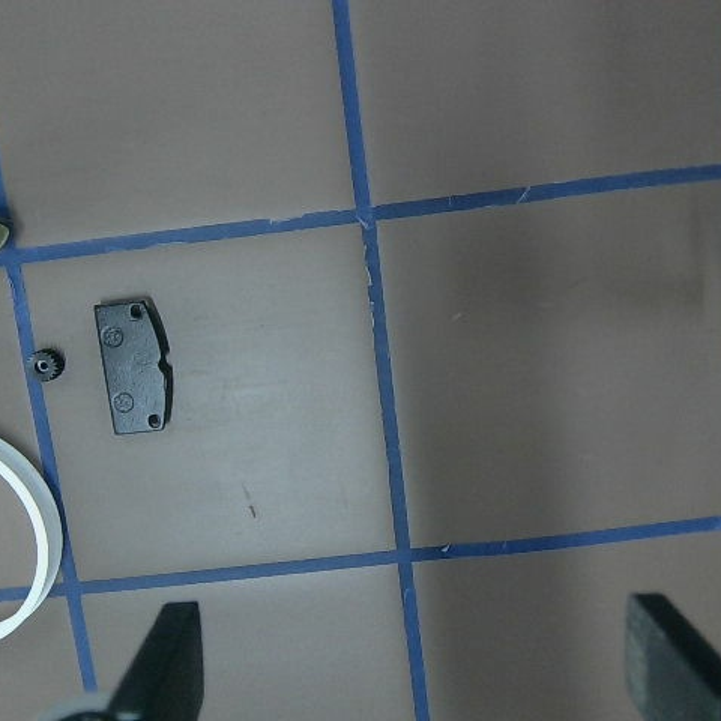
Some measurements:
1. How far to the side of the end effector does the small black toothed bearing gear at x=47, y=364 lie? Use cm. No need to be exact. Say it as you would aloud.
left: twenty-two centimetres
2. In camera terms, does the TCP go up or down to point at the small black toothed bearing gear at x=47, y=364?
up
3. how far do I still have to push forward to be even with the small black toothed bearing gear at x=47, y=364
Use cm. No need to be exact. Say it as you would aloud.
thirty-one centimetres
